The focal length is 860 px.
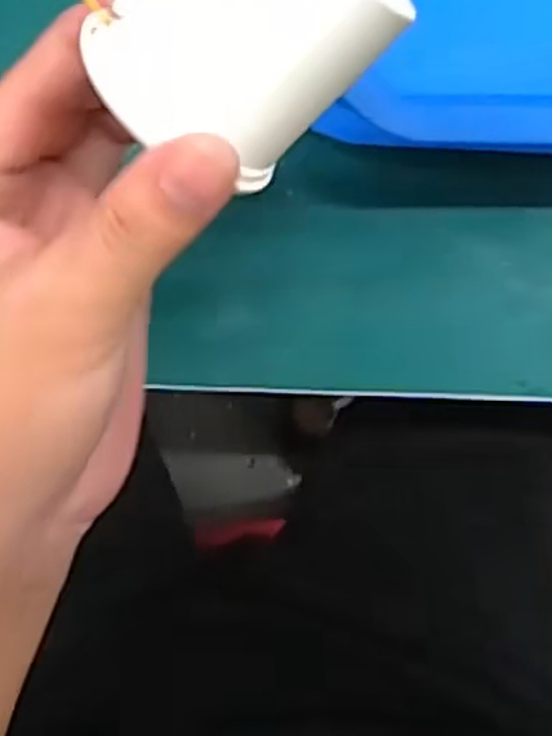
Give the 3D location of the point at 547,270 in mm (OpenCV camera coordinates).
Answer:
(118, -45, 392)

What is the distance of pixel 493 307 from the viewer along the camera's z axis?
1.304ft

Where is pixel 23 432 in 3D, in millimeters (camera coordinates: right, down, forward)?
(-57, 14, 199)

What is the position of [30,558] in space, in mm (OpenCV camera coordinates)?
(-64, 48, 235)

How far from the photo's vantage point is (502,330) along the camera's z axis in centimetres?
39.6

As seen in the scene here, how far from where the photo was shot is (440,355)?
0.40m

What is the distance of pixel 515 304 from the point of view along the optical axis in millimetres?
395

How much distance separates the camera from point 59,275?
18.8 cm

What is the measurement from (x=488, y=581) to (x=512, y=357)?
20.4cm

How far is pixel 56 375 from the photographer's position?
7.63 inches

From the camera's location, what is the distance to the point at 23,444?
201 millimetres

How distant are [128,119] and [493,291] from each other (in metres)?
0.26

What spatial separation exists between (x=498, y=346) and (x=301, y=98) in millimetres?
241

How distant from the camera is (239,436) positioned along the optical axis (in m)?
1.12

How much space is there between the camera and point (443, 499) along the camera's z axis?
22.93 inches
